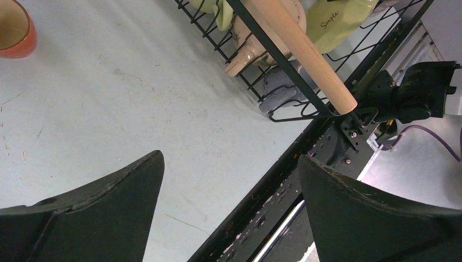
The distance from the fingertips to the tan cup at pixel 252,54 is 21 cm.
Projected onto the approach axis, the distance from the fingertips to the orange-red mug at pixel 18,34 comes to 16 cm.
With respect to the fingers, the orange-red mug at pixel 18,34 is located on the left.
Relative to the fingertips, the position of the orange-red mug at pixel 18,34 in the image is higher.
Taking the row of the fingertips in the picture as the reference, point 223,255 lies below it.
